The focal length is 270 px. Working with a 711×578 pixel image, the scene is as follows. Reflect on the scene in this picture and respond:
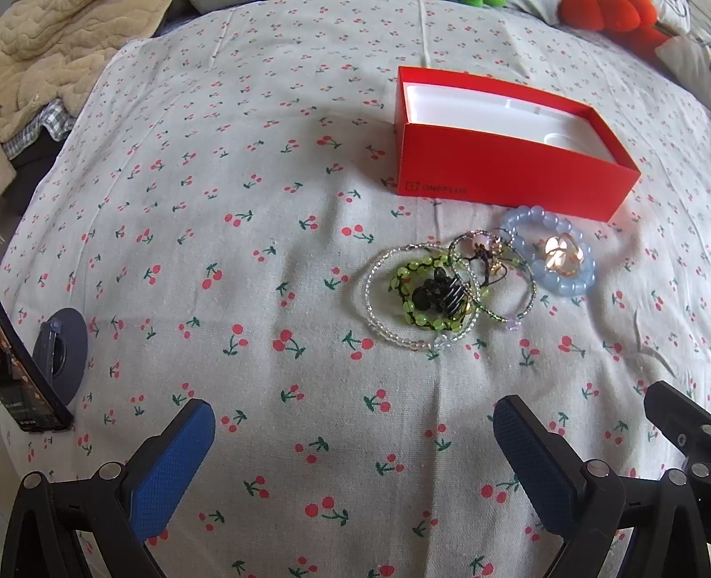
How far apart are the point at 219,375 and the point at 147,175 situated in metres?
0.210

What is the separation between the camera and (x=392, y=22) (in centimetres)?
34.1

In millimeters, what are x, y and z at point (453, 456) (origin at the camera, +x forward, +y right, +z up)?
(130, 44, -71)

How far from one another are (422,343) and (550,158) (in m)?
0.143

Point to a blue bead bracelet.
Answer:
(528, 222)

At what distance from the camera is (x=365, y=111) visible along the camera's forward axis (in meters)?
0.256

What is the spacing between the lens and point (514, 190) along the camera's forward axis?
19.6 cm

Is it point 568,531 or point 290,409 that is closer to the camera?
point 568,531

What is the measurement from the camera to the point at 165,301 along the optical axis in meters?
0.178

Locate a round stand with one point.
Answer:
(66, 351)

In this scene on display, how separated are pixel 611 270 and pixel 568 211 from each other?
5.6 centimetres

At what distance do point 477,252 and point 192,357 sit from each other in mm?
175

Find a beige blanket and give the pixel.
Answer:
(40, 66)

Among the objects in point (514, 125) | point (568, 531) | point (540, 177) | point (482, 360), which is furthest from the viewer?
point (514, 125)

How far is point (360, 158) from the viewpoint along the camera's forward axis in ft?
0.739

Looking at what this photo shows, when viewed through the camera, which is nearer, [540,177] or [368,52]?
[540,177]

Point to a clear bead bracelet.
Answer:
[377, 324]

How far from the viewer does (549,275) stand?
18.2cm

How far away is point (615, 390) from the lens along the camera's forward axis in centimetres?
13.6

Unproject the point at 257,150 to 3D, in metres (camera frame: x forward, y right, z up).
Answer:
(0.233, -0.078, 0.118)

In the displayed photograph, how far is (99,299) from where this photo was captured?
0.622ft

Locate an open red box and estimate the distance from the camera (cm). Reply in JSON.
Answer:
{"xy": [510, 169], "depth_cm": 18.1}

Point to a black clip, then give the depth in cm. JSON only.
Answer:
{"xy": [444, 293], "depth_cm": 16.4}
